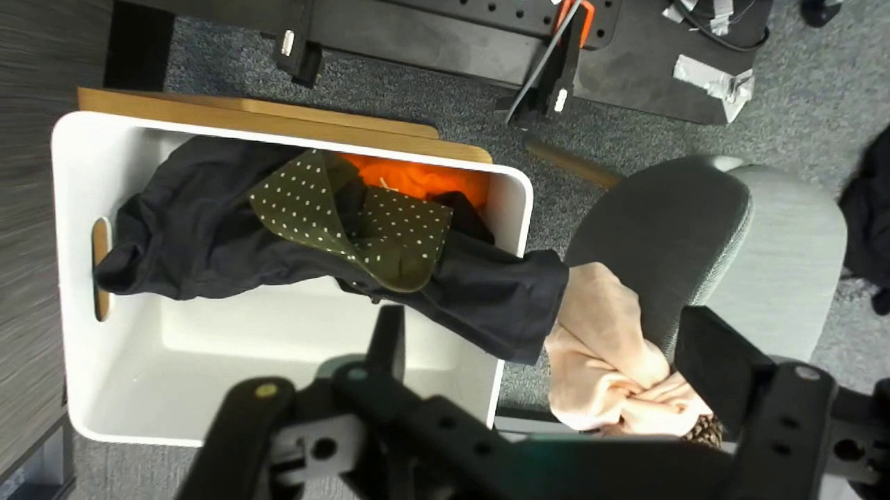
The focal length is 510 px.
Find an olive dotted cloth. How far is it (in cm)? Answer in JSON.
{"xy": [300, 198], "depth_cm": 44.4}
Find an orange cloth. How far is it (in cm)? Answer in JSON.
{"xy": [427, 176], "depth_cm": 52.5}
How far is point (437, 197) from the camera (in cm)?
53.2
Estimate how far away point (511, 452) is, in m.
0.084
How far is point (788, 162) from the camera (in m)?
1.351
